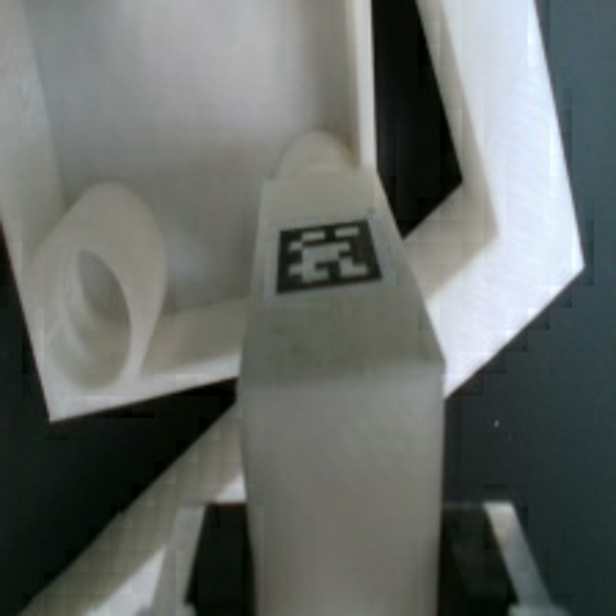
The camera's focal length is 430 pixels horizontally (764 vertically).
Please compare pixel (287, 567) and pixel (320, 185) and say which is nearer to the camera. Answer in a sentence. -> Out of pixel (287, 567) and pixel (320, 185), closest to the camera is pixel (287, 567).
Who's closer to the camera, pixel (306, 512) or pixel (559, 573)? Answer in a sentence. -> Between pixel (306, 512) and pixel (559, 573), the lens is nearest to pixel (306, 512).
Work out how far pixel (336, 537) is from the camera's viewpoint. Answer in a sentence. -> Relative to the camera, pixel (336, 537) sits at a depth of 70 millimeters.
